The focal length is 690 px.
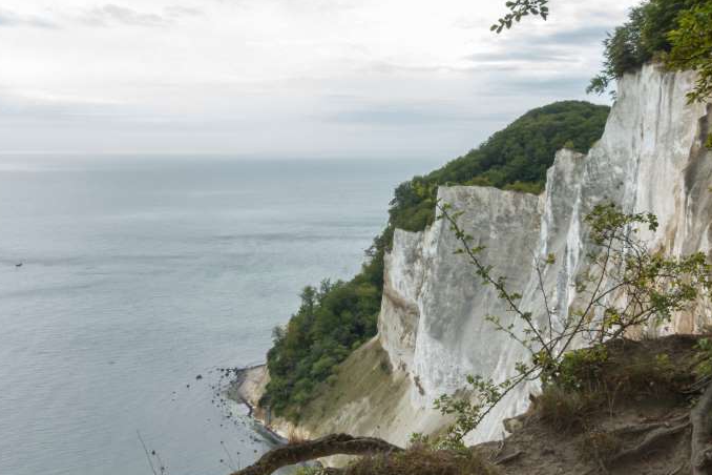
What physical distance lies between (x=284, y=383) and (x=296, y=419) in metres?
3.75

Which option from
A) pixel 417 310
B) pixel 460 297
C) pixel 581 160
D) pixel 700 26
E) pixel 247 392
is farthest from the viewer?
pixel 247 392

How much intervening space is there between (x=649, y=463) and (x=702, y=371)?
33.7 inches

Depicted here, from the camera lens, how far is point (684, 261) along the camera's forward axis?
645 centimetres

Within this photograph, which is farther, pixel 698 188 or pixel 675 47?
pixel 698 188

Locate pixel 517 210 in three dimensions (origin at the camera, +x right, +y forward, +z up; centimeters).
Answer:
(781, 3262, 130)

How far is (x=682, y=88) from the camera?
16814 mm

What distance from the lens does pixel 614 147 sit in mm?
22413

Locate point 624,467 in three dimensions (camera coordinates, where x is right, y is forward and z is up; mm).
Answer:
(2117, 5335, -1808)

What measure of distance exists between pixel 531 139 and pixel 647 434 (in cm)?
3817

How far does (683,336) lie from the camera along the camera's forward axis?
6817 millimetres

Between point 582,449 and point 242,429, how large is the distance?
46654 mm

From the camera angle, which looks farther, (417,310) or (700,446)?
(417,310)

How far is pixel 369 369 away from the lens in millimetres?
45833

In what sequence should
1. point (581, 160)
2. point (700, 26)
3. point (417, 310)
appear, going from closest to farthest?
1. point (700, 26)
2. point (581, 160)
3. point (417, 310)

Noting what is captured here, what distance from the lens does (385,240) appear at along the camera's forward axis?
1885 inches

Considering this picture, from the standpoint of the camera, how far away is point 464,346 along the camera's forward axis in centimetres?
3285

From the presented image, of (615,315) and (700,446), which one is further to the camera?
(615,315)

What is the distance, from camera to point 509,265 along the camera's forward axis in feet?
109

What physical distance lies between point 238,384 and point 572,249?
4010cm

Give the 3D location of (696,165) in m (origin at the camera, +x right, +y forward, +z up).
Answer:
(7.95, 15.31, 1.67)

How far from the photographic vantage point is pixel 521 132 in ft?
142

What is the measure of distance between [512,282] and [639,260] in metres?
26.9
